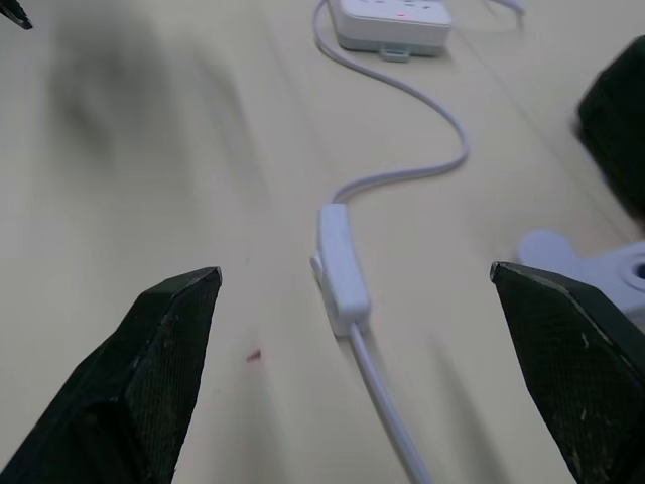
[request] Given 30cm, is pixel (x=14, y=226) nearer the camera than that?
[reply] Yes
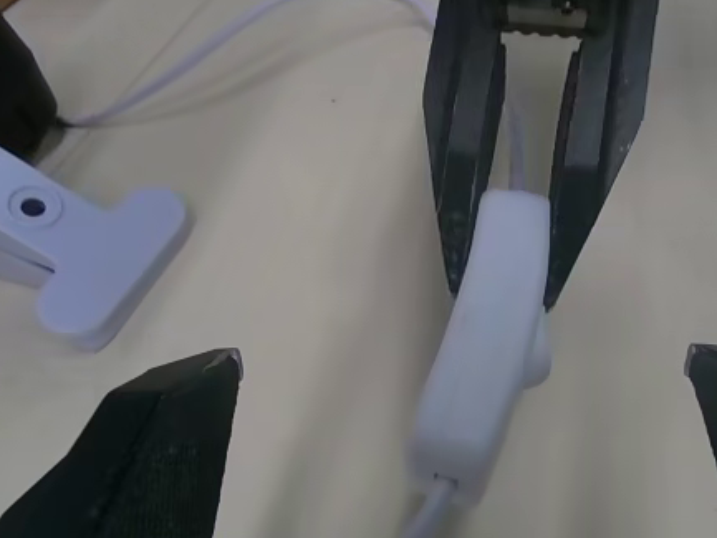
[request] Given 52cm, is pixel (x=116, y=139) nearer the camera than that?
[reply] Yes
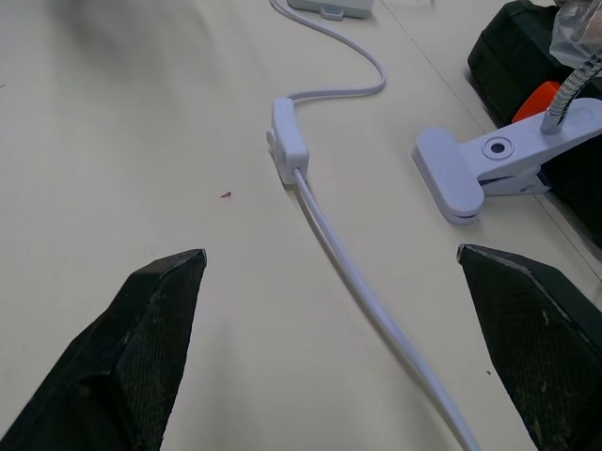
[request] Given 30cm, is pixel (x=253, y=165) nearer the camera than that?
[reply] Yes
